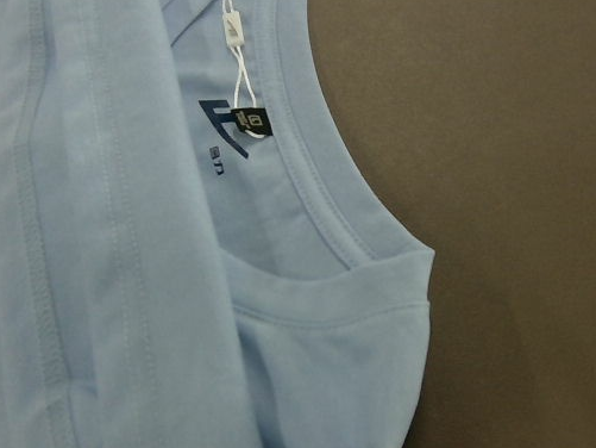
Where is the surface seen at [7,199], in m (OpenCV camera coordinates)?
(-0.120, -0.010, 0.235)

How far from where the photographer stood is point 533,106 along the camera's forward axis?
221 mm

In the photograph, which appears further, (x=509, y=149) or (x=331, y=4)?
(x=331, y=4)

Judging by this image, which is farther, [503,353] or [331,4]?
[331,4]

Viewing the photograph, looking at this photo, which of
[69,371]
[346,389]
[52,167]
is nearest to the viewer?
[346,389]

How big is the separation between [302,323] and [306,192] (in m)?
0.052

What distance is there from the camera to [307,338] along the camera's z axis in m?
0.195

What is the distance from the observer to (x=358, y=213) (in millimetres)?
213

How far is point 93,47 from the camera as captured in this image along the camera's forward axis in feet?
0.838

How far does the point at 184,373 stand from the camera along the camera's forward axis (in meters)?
0.184

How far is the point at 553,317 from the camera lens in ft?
0.625

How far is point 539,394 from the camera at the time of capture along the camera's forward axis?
183 mm

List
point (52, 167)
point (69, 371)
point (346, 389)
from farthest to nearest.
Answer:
point (52, 167) → point (69, 371) → point (346, 389)

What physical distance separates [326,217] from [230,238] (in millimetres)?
38

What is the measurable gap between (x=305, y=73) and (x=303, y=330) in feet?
0.370

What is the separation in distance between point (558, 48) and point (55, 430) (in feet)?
0.812

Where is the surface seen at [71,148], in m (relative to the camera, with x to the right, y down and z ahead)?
(-0.091, -0.031, 0.228)

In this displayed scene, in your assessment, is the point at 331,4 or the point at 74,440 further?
the point at 331,4

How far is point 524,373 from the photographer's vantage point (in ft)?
0.608

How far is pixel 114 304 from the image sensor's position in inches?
7.85

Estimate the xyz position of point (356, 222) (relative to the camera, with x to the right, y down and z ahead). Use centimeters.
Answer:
(2.3, -0.1, 21.2)

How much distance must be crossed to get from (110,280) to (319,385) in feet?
0.274

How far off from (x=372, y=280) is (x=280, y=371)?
0.147ft
